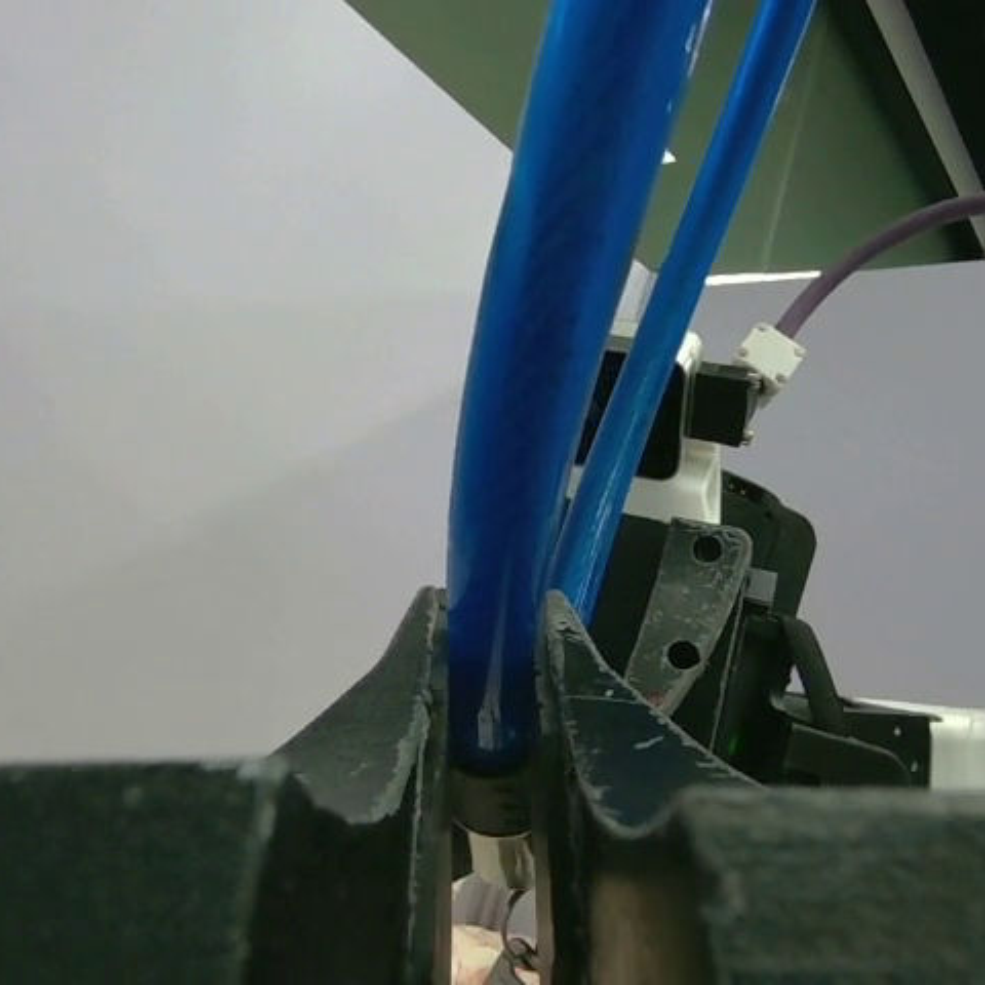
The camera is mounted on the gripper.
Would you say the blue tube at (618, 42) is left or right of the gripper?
right
